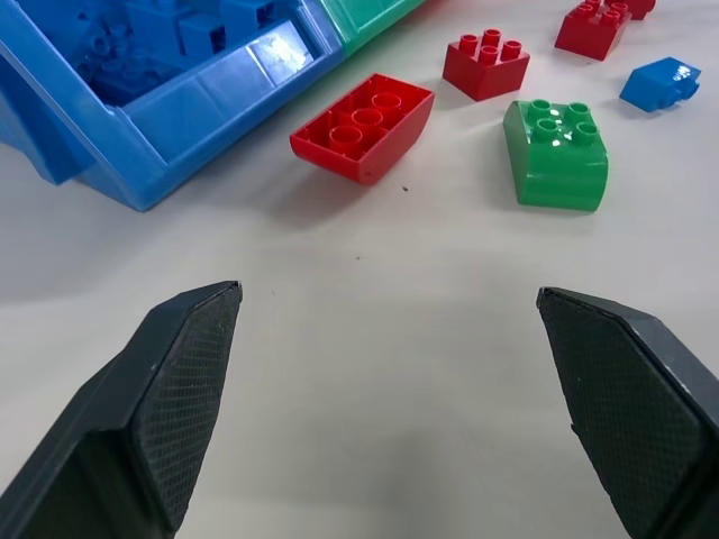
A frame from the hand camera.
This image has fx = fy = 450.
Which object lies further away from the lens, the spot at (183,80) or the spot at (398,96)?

The spot at (398,96)

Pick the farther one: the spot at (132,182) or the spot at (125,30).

The spot at (125,30)

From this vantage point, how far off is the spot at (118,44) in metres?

0.226 meters

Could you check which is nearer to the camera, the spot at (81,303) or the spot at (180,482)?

The spot at (180,482)

